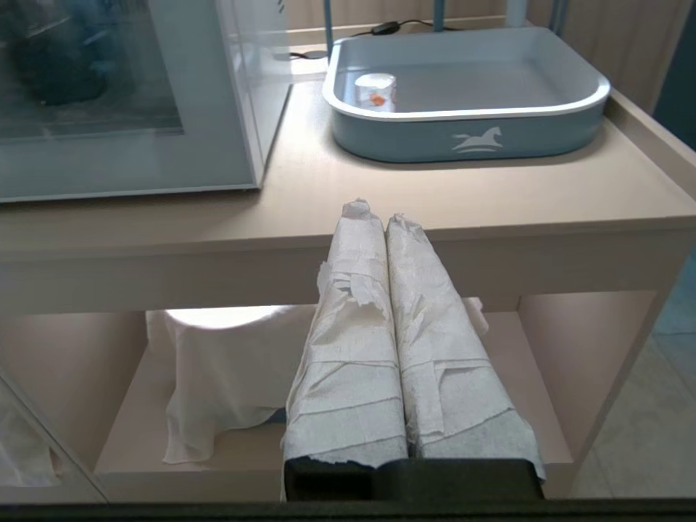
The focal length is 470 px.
What depth does the camera see pixel column 212, row 75 at, in mm? Digits only. 432
What's the range from the camera to pixel column 489, row 127, in mm? Digits only. 522
In three-dimensional space, how far apart are pixel column 595, row 207 and pixel column 236, row 272, in mm? Digits only. 364
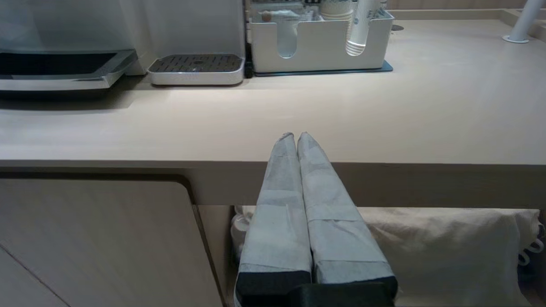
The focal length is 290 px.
What depth does the camera see pixel column 251, row 131 at, in mm? Digits only. 456
What's the range from the camera to pixel column 483, row 164, in mm? Digits only. 393
In three-dimensional space, how far apart are pixel column 93, row 300 and pixel column 460, row 53, in mm? Digits only. 1065
